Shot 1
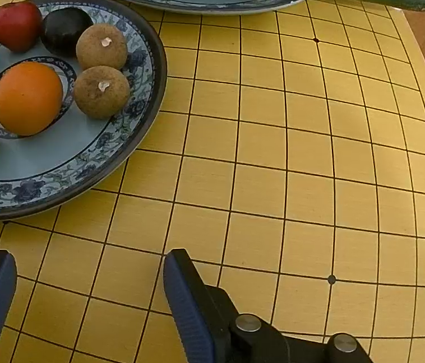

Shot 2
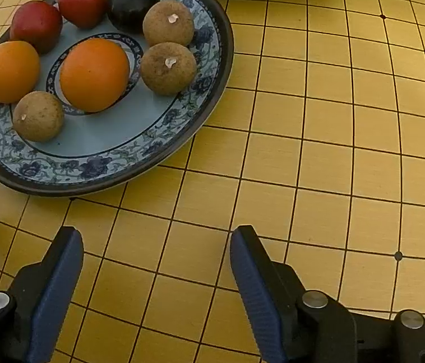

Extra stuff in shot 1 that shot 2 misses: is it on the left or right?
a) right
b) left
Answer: a)
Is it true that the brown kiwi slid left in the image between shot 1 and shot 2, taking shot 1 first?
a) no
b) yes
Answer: a)
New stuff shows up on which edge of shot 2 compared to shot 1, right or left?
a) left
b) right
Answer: a)
